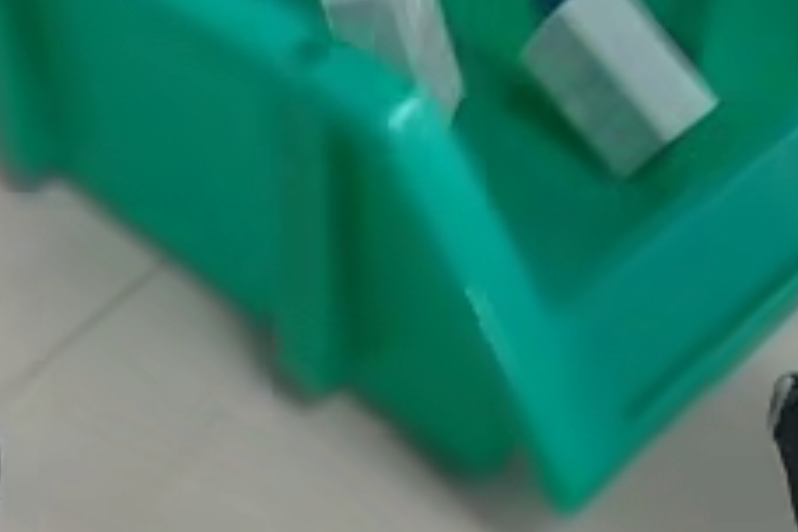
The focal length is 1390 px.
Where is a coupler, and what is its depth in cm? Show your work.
Location: (603, 82)
Endpoints: (561, 7), (670, 143)
Size in the image = √((670 - 561)² + (143 - 7)²) = 174 px
Real size ≈ 3.3 cm
Depth = focal length × real size / size in the image = 1390 × 3.3 / 174 = 26.4 cm
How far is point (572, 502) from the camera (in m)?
0.20
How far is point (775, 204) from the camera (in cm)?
21.7
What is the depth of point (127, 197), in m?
0.27
